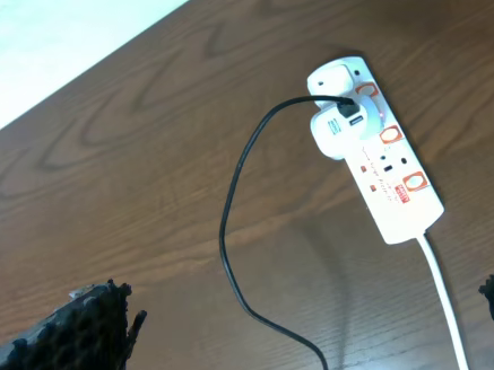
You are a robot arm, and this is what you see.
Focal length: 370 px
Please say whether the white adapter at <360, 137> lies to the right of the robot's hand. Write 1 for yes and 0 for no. 1
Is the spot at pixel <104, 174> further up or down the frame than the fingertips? up
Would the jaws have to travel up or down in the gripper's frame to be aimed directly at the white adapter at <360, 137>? down
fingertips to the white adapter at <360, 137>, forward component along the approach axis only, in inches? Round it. 10 inches
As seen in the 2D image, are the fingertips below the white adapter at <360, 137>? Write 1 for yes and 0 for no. 1
